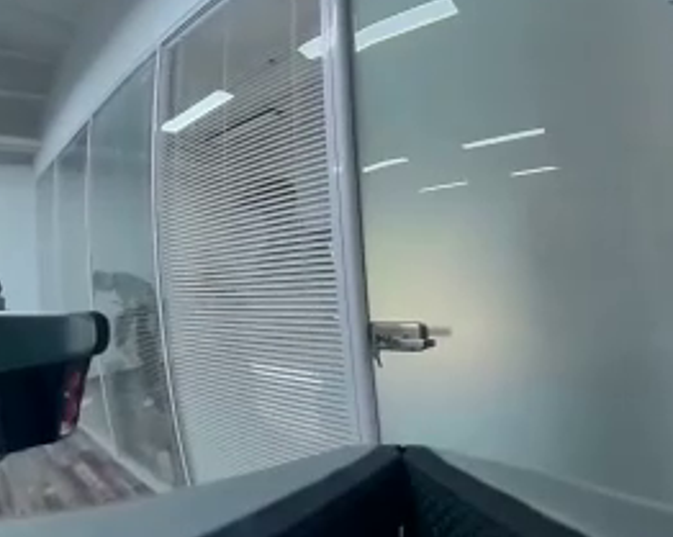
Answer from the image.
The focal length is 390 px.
Estimate the distance from the camera to the spot at pixel (586,8).

0.58 meters.

Tell me the depth offset from the handle at (402,340) to the spot at pixel (237,258).

0.36 meters.

